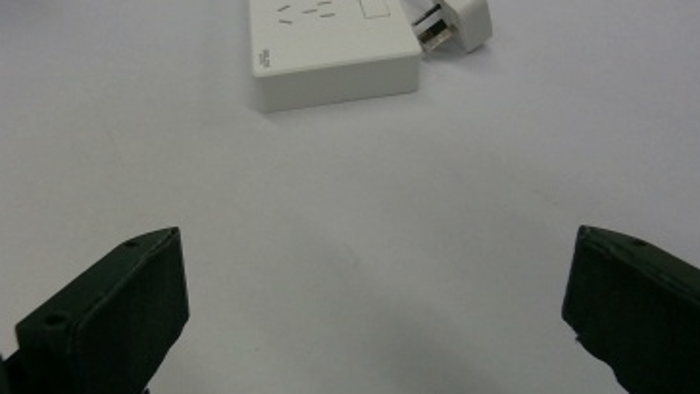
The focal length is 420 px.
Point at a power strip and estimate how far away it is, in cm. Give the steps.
Position in the image: (333, 49)
Opposite edges: (250, 49), (417, 40)
Size in the image = √((417 − 250)² + (49 − 40)²) = 167 px
Actual size ≈ 8.6 cm
Distance = focal length × actual size ÷ size in the image = 420 × 8.6 ÷ 167 = 21.6 cm
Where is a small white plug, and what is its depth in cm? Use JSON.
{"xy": [456, 14], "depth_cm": 21.9}
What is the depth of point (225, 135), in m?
0.217
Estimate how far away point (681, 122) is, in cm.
20.7
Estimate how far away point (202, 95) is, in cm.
23.6
